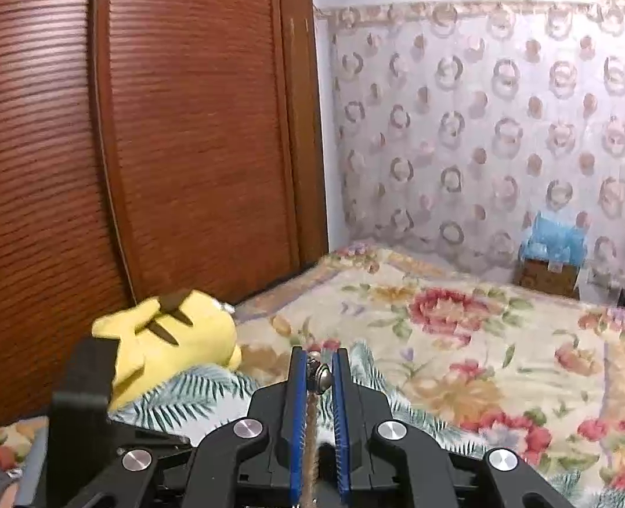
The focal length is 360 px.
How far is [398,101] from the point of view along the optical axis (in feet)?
6.39

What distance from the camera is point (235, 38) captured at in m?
1.05

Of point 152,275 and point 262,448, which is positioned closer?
point 262,448

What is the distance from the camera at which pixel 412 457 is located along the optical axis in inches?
2.57

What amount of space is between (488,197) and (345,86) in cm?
112.4

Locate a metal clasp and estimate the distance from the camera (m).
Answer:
(320,374), 0.108 m

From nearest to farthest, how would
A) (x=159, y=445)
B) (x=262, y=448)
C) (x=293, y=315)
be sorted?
(x=262, y=448)
(x=159, y=445)
(x=293, y=315)

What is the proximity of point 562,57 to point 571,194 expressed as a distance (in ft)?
2.41

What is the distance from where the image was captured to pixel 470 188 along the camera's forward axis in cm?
186.1

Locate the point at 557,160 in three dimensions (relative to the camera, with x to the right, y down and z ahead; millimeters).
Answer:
(1273, -507, 1507)

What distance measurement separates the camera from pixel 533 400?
27.15 inches

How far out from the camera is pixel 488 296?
3.791 ft

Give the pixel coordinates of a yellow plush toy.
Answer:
(170, 339)

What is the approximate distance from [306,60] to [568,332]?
6.681 feet

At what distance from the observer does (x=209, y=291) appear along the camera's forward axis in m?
1.17

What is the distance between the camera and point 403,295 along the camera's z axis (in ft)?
4.09

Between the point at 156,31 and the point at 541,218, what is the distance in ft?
6.38

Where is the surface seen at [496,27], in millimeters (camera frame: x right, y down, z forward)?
(964, -1221, 1437)

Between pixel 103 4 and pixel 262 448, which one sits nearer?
pixel 262 448
